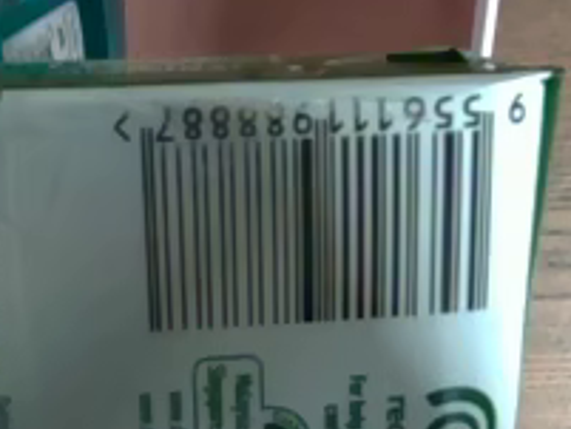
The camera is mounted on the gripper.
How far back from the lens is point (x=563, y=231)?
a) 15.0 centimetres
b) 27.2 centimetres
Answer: b) 27.2 centimetres
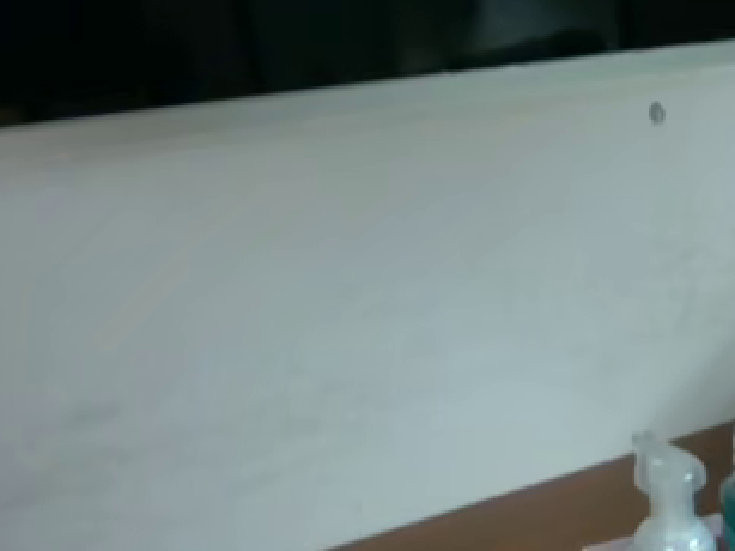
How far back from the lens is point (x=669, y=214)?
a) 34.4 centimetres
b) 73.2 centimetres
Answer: b) 73.2 centimetres
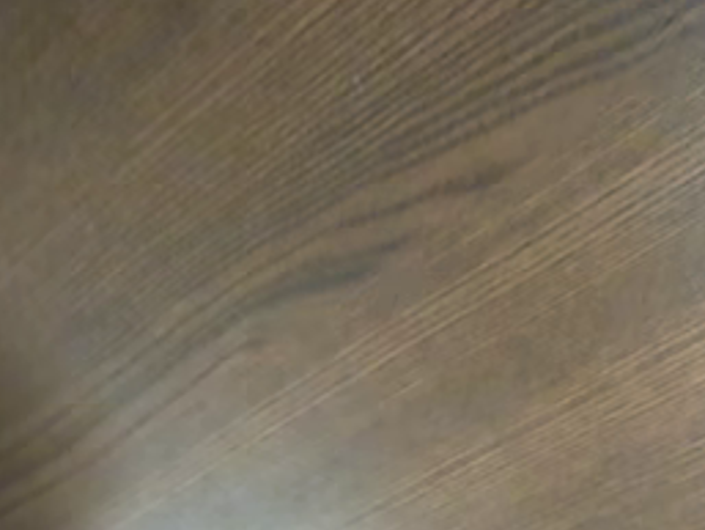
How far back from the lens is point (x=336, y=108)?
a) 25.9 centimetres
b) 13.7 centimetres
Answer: a) 25.9 centimetres
